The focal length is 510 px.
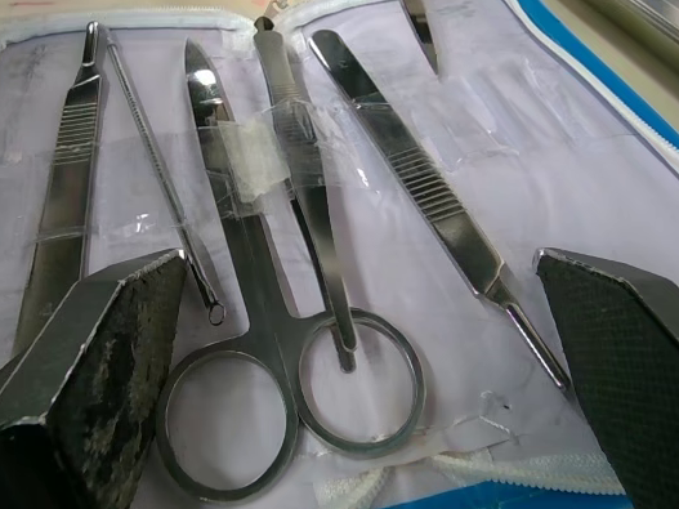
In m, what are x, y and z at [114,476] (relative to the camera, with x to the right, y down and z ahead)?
(-0.030, 0.029, 0.065)

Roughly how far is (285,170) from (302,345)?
44 mm

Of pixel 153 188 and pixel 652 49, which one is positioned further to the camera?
pixel 652 49

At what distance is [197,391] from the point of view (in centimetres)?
9.1

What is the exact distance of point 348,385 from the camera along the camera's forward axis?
0.093m

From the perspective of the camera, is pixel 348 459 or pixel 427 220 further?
pixel 427 220

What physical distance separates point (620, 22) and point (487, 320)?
5.43 inches

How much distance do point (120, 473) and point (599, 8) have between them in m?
0.210

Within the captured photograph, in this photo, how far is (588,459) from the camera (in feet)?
0.283

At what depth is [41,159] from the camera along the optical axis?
0.117 metres

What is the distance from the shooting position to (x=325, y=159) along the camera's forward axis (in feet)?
0.398

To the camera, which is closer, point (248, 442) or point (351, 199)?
point (248, 442)

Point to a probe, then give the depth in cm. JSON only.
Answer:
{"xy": [165, 188], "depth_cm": 11.5}

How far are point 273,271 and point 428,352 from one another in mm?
35

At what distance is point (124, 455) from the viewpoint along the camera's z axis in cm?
6.8

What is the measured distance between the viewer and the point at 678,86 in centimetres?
15.2

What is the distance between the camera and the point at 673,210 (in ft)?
0.373

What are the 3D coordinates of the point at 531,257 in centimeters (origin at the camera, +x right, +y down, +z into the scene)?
(4.1, 0.0, 10.9)
